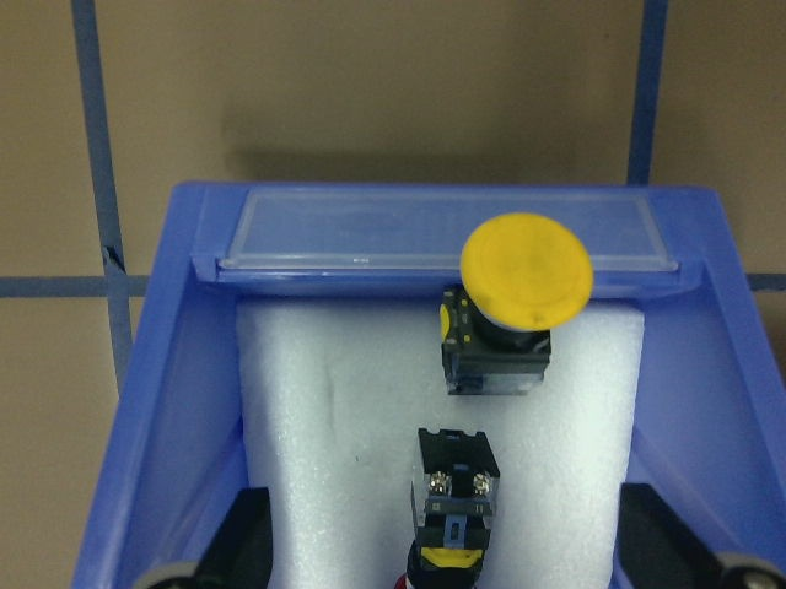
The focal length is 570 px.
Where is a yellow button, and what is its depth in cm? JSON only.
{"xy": [525, 266], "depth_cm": 16.3}
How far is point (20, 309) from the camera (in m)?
0.269
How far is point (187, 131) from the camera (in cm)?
25.0
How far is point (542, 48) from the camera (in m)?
0.242
